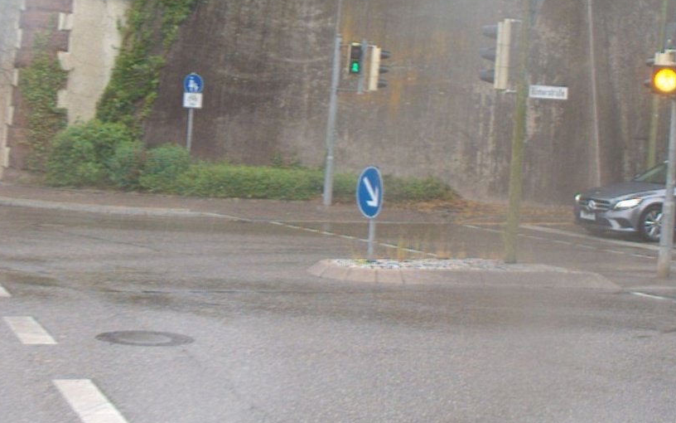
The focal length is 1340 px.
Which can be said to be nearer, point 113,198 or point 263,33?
point 113,198

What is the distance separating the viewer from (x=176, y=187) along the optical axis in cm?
2787

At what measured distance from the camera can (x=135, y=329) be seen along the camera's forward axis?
11.1 m

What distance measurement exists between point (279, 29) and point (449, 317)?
1796cm

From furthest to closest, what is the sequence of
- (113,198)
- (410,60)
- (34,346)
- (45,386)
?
(410,60) > (113,198) > (34,346) > (45,386)

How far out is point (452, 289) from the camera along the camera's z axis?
15777 millimetres

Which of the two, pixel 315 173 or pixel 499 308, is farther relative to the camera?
pixel 315 173

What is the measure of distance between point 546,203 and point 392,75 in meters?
4.21

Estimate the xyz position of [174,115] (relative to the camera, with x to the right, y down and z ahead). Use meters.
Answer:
(-3.77, -2.09, 30.60)

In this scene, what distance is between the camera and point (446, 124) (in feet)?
96.2

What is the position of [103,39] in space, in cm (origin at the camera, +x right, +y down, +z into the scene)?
(-552, -387, 3117)

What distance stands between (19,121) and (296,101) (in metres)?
6.54

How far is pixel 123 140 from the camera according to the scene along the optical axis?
96.9 feet

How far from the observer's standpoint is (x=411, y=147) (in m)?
29.3

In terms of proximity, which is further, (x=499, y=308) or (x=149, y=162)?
(x=149, y=162)

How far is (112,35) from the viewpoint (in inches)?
1231

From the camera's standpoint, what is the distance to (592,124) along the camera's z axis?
29.2m

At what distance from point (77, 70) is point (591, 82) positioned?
457 inches

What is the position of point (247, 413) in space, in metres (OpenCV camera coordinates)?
(-0.54, 1.15, 8.04)

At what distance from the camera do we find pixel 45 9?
30389 mm

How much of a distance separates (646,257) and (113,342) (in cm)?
1250

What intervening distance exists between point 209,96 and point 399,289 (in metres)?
15.8

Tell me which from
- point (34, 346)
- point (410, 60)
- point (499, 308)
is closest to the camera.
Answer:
point (34, 346)
